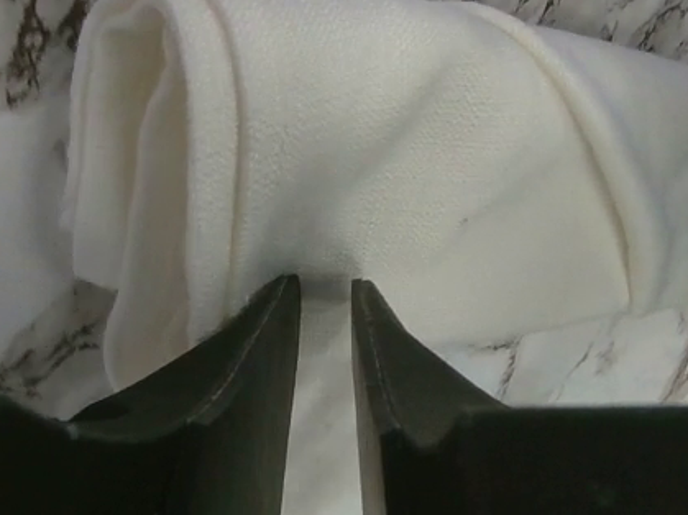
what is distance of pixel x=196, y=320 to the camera about 12.2 cm
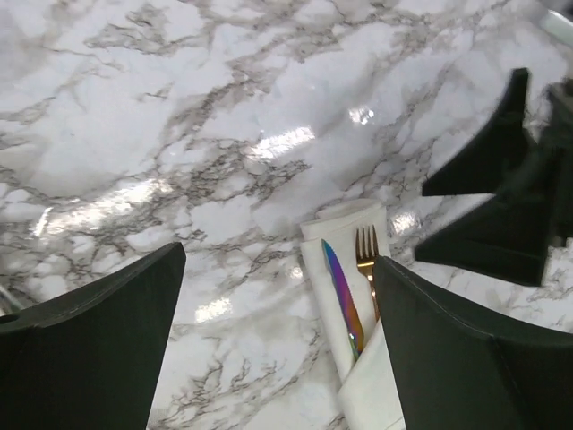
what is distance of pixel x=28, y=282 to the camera about 29.4 cm
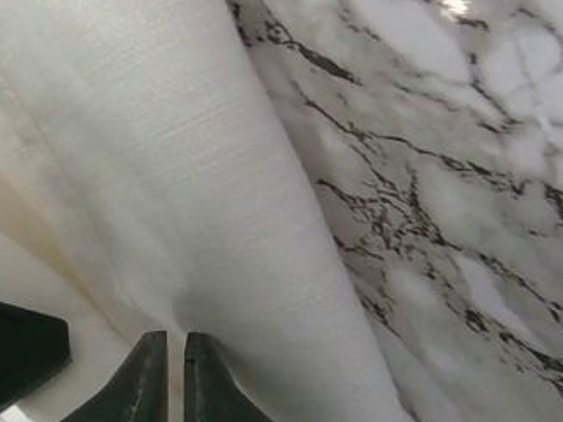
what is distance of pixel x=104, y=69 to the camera about 12.6 cm
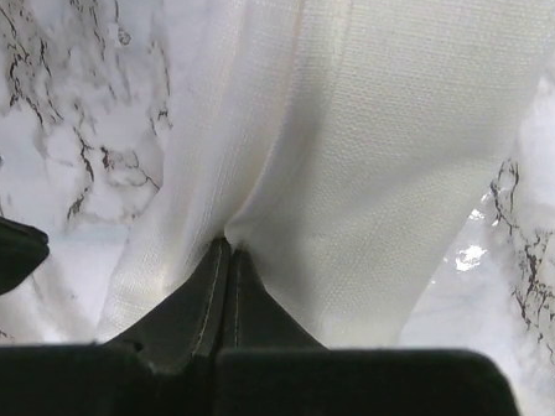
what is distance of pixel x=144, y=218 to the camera about 15.6 cm
